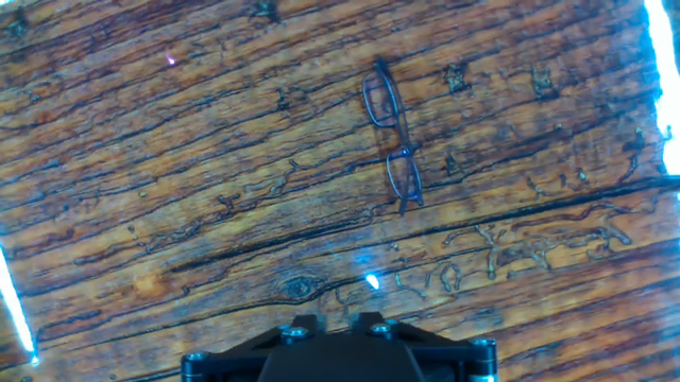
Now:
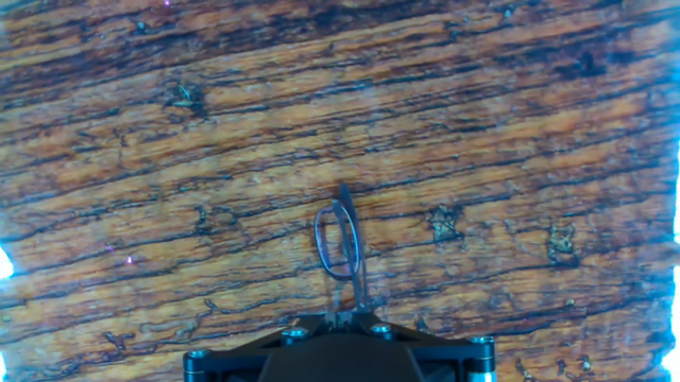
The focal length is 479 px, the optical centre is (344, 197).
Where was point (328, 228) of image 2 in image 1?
[372, 92]
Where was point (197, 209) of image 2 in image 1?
[277, 90]
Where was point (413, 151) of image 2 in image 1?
[425, 26]
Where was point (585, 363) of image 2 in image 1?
[581, 174]
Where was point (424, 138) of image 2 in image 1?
[431, 16]
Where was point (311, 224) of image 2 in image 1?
[360, 91]
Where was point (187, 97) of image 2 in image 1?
[265, 8]
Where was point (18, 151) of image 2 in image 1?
[150, 62]
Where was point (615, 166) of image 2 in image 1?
[568, 19]
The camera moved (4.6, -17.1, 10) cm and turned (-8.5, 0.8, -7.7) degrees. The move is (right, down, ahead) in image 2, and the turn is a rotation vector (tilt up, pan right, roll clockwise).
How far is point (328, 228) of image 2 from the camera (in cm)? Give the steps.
Same point in image 1: (372, 92)
Lens distortion: small
With the camera's turn undone = (372, 92) rotated by (8.5, -0.8, 7.7) degrees = (386, 19)
Shift in y = 19 - 228 = -209 px
Pixels from centre = 19 - 197 = -178 px
Depth = (focal length × move down - pixels from centre × move ahead) / shift = (479 × (-17.1) - (-178) × 10) / (-209) = (-8190.9 - (-1780)) / (-209) = -6410.9 / (-209) = 30.7 cm
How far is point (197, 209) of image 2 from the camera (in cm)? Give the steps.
Same point in image 1: (277, 90)
Lens distortion: small
With the camera's turn undone = (277, 90) rotated by (8.5, -0.8, 7.7) degrees = (287, 3)
Shift in y = 3 - 209 = -206 px
Pixels from centre = 3 - 197 = -194 px
Depth = (focal length × move down - pixels from centre × move ahead) / shift = (479 × (-17.1) - (-194) × 10) / (-206) = (-8190.9 - (-1940)) / (-206) = -6250.9 / (-206) = 30.3 cm
